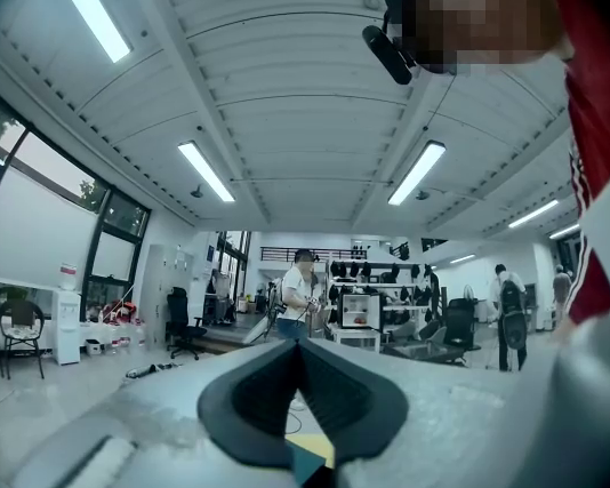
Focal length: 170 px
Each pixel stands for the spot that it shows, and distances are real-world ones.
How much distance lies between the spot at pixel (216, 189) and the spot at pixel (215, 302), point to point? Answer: around 3.19 m
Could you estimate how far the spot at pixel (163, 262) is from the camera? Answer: around 2.28 m
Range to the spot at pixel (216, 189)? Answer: around 2.04 m
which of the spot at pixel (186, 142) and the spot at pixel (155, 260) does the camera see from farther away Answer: the spot at pixel (155, 260)
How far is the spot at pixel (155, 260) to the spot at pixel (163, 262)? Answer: around 0.18 m
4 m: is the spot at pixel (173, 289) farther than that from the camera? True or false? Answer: false
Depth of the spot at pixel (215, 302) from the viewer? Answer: around 3.97 m
